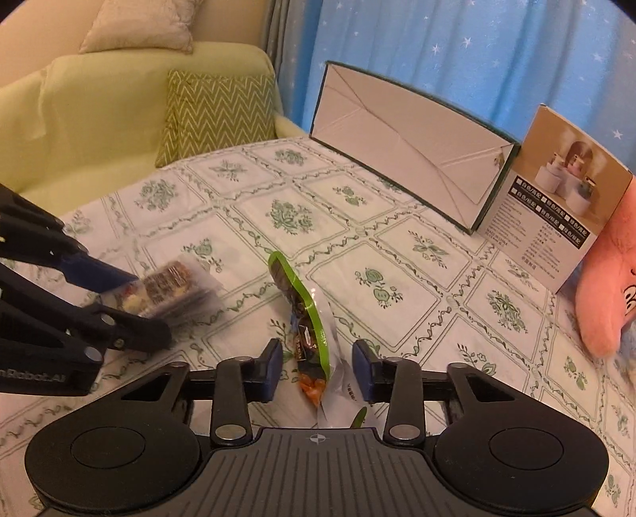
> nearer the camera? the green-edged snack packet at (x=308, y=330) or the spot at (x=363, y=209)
the green-edged snack packet at (x=308, y=330)
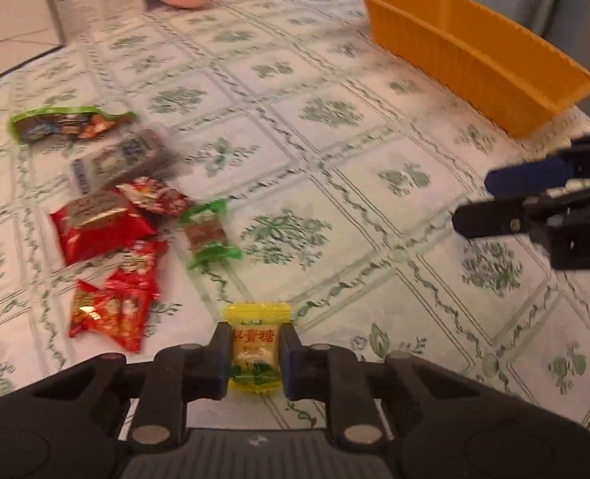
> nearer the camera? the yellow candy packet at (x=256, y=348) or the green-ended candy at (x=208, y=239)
the yellow candy packet
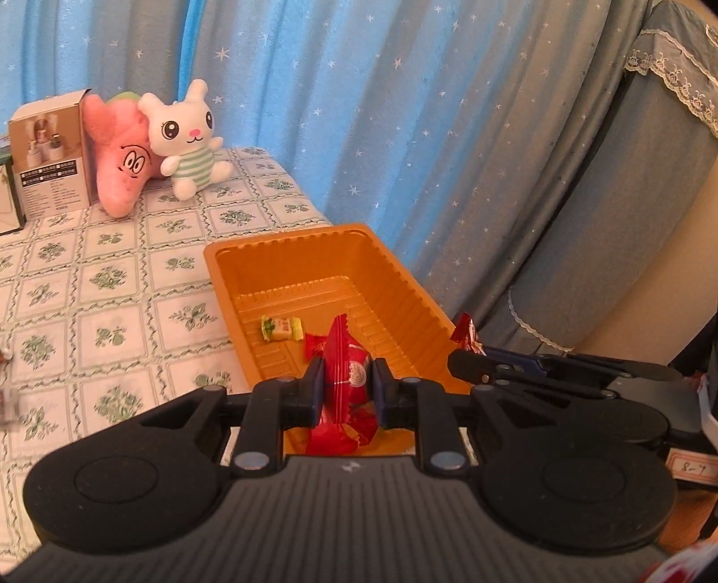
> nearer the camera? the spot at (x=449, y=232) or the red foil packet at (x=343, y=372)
the red foil packet at (x=343, y=372)
